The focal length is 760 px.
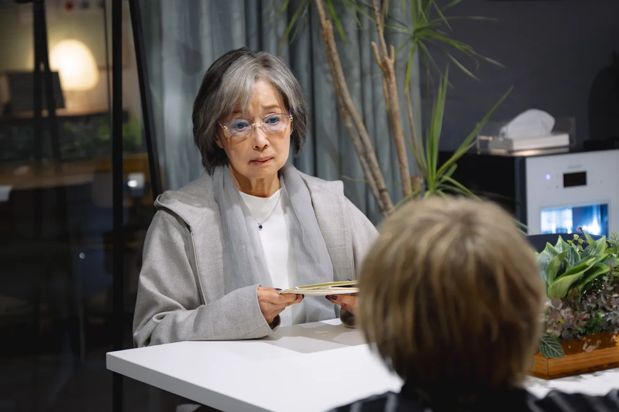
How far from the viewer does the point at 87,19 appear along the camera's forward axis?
285 centimetres

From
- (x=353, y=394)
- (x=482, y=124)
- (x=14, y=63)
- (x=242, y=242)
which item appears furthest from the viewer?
(x=482, y=124)

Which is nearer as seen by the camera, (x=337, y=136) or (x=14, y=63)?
(x=14, y=63)

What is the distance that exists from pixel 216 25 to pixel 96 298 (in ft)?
3.93

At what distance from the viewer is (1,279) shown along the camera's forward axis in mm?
2686

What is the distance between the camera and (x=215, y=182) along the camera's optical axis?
2.14 m

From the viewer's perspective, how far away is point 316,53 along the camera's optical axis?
3314mm

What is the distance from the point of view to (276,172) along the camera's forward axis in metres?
2.25

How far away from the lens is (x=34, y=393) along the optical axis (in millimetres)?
2822

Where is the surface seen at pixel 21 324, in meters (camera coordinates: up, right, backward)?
(-0.43, -1.05, -2.76)

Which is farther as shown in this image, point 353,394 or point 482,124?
point 482,124

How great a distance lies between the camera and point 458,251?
2.57 ft

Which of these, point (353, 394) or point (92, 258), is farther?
point (92, 258)

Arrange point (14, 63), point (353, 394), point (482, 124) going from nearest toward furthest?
point (353, 394), point (14, 63), point (482, 124)

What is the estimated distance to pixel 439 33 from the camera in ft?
12.1

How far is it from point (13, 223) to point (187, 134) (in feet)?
2.51

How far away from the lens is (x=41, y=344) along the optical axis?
9.28ft

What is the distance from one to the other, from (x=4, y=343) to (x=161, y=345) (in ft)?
4.06

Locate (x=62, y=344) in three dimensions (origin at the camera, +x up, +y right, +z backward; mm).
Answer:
(-527, -937, -2879)

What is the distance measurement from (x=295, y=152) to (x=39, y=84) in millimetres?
1059

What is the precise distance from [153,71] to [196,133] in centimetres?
93

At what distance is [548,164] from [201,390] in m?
2.35

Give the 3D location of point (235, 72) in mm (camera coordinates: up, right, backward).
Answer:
(370, -206, -2098)
